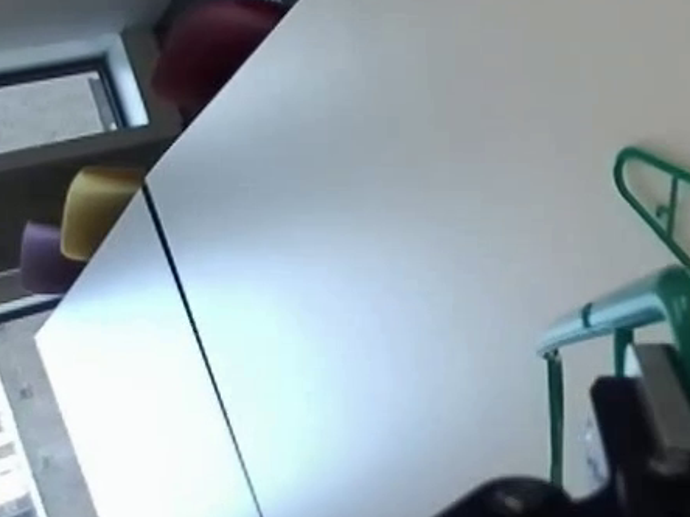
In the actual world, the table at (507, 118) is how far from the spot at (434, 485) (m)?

0.501

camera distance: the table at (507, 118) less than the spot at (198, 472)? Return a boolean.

true

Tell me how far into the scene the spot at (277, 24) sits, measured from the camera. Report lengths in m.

1.248

